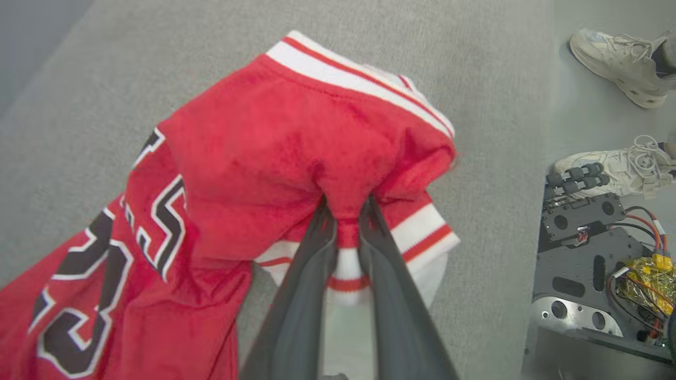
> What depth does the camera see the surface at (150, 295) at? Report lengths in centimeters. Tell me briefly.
The surface at (150, 295) is at a depth of 12.8cm.
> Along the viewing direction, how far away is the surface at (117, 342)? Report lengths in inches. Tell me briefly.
From the viewpoint of this photo, the surface at (117, 342) is 5.2in away.
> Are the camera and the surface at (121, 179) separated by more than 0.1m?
Yes
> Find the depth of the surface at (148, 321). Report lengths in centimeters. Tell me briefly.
Looking through the camera, the surface at (148, 321) is about 13.2cm away.
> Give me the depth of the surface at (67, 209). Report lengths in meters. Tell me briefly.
The distance from the camera to the surface at (67, 209) is 0.147m.
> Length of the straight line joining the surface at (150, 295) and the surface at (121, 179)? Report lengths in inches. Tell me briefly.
The surface at (150, 295) and the surface at (121, 179) sit about 3.0in from each other.
